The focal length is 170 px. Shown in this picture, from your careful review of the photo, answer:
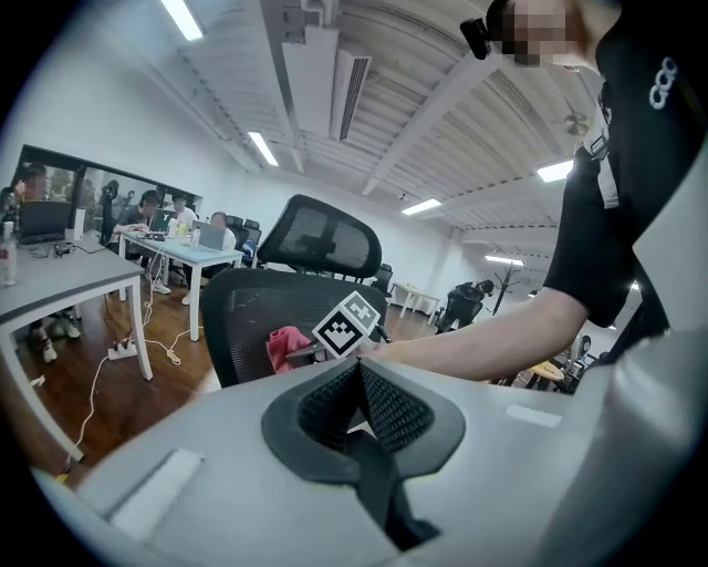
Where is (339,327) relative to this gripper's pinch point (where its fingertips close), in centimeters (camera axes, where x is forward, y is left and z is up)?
(13.3, 3.4, -1.8)

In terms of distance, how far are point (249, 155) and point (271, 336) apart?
13.846 ft

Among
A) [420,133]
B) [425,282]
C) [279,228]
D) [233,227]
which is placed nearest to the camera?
[279,228]

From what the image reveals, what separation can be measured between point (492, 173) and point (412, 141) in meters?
1.30

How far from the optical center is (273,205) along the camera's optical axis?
3.62 m

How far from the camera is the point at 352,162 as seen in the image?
299.9 cm

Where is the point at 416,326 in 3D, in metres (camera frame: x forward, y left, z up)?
(3.542, -1.334, -1.039)

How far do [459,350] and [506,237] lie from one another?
4.49 m

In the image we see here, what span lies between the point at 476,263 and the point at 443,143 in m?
3.76

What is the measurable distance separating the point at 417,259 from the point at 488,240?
6.245 ft

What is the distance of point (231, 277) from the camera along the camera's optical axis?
0.799 ft

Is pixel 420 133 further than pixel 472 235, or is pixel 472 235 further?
pixel 472 235

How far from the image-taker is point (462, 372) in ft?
0.63

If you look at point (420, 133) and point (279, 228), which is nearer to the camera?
point (279, 228)

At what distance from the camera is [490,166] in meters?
1.68

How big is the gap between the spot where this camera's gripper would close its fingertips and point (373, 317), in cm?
16.5

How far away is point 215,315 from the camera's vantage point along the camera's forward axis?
0.730ft

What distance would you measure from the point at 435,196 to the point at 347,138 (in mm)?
2148

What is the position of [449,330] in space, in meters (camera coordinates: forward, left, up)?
(2.162, -1.329, -0.730)

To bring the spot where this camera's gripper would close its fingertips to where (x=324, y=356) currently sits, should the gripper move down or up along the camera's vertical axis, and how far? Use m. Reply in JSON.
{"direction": "down", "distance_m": 0.075}

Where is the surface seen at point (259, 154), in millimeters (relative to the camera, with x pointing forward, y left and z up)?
(2959, 2195, 2832)

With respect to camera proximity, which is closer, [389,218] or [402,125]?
[402,125]

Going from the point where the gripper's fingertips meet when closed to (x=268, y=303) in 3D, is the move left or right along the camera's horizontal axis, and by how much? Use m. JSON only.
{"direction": "left", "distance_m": 0.175}

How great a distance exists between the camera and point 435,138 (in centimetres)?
168.7

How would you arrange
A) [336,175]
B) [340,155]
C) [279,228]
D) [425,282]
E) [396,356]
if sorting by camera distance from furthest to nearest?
[425,282], [336,175], [340,155], [279,228], [396,356]

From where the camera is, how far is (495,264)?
3.94 m

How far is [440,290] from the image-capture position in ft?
14.36
